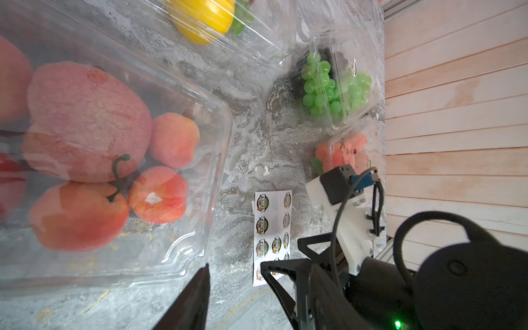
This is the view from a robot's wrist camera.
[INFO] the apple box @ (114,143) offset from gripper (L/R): 8.6 cm to the left
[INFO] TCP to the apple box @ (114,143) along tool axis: 4.3 cm
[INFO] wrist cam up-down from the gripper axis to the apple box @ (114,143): 5.1 cm up
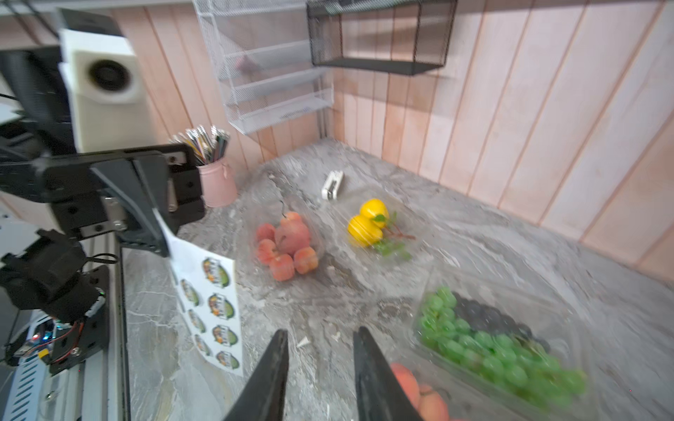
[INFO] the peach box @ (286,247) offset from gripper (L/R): 7.2 cm to the left
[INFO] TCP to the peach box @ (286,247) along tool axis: 29.7 cm
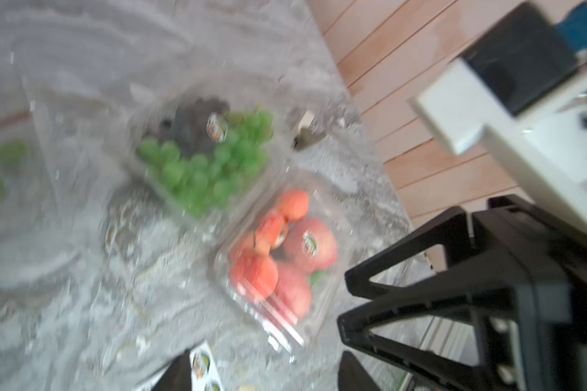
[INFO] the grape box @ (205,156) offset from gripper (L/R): 5.8 cm to the left
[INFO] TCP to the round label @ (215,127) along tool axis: 21.3 cm
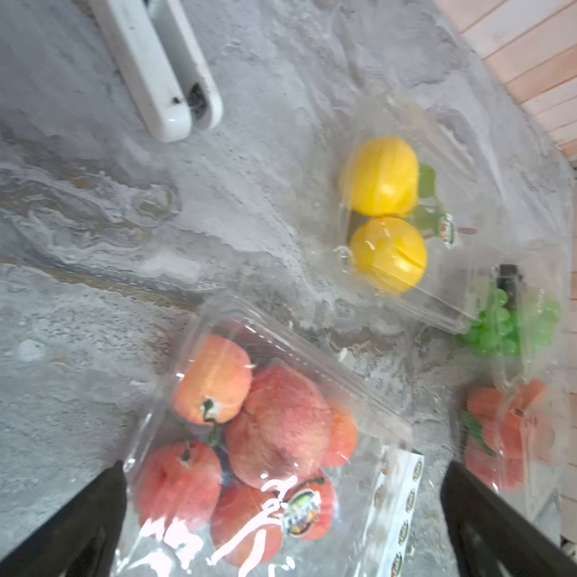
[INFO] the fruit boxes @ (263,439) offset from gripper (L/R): 1.0 cm to the left
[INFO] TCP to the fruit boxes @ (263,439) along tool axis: 6.0 cm
